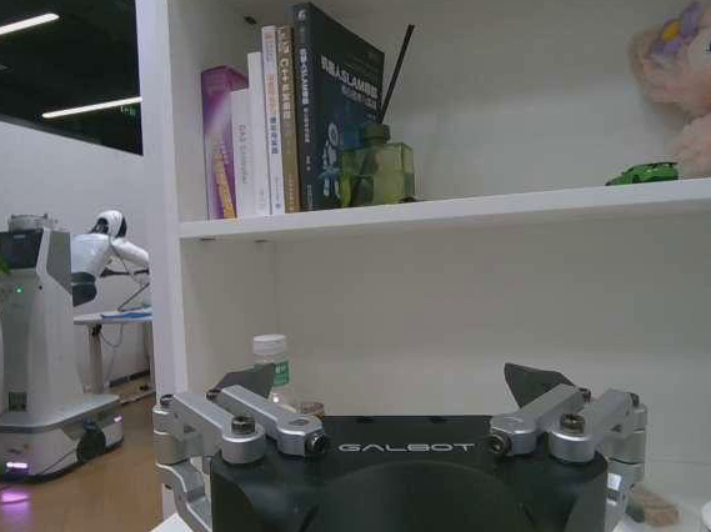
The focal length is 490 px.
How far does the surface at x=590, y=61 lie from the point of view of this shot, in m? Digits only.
0.658
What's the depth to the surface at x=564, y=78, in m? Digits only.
0.669
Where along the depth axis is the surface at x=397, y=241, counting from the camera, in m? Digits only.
0.745
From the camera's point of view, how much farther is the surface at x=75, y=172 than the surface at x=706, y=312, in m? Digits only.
3.476
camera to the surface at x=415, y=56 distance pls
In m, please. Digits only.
0.730
